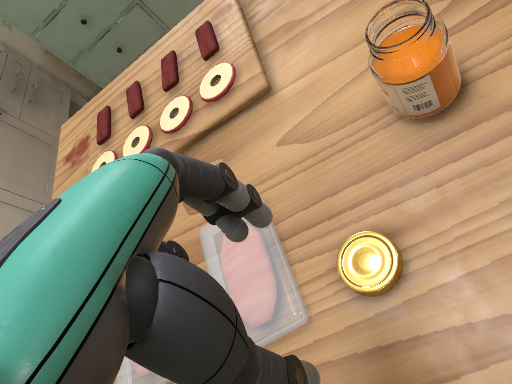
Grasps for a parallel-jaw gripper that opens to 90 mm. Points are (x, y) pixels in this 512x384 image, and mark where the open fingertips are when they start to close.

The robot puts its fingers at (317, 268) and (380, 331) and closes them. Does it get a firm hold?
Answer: No

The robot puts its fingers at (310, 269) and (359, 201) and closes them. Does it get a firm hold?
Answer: No

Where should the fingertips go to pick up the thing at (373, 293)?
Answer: [[345, 298], [396, 230]]

